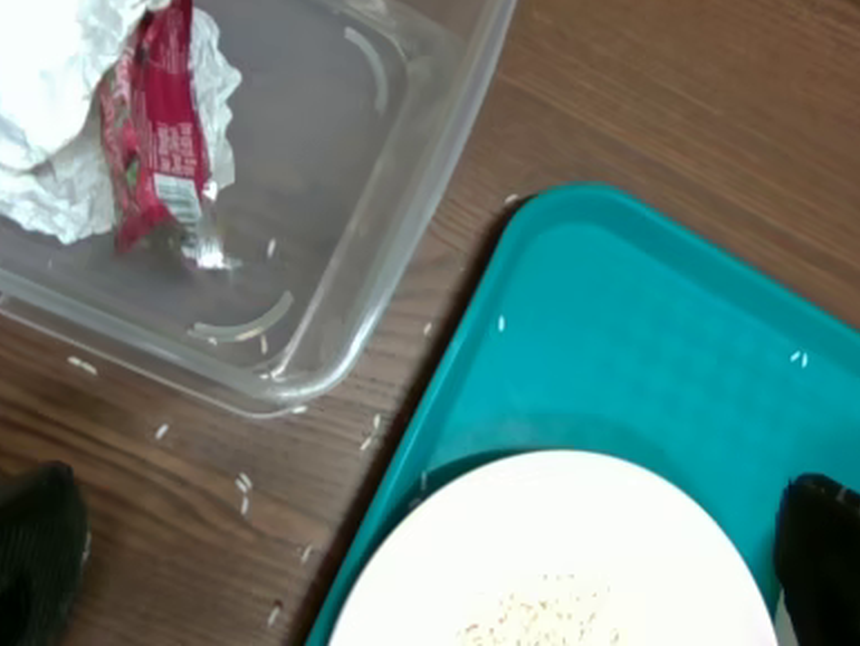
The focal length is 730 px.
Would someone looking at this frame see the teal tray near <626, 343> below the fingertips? No
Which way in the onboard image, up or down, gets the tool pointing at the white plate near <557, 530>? Down
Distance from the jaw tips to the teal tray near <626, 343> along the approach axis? 0.205 meters
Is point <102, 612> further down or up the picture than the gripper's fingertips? Down
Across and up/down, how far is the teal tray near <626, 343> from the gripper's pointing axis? Right 0.088 meters; down 0.112 meters
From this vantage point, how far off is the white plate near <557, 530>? 0.289 meters
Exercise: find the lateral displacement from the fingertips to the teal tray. Right 0.088 meters
